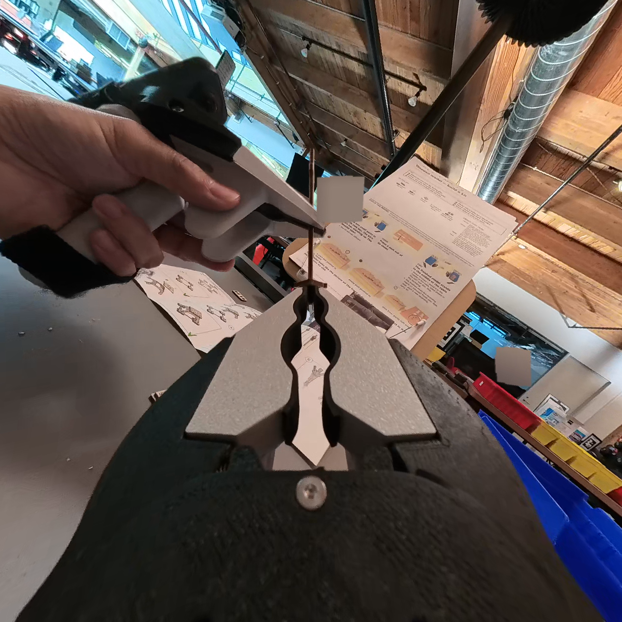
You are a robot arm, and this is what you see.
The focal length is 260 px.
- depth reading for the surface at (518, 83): 7 feet
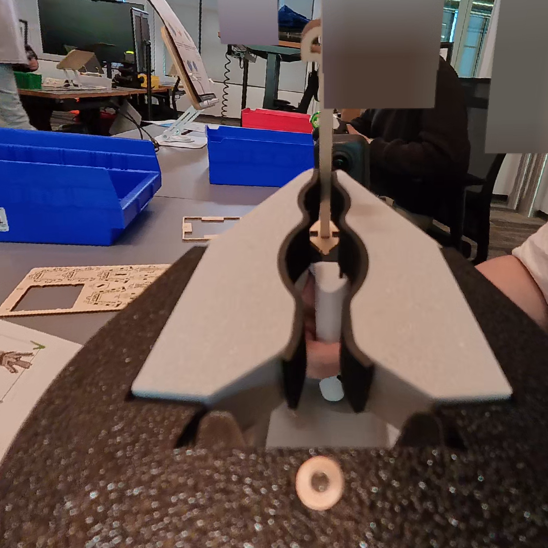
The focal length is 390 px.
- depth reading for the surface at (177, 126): 4 feet
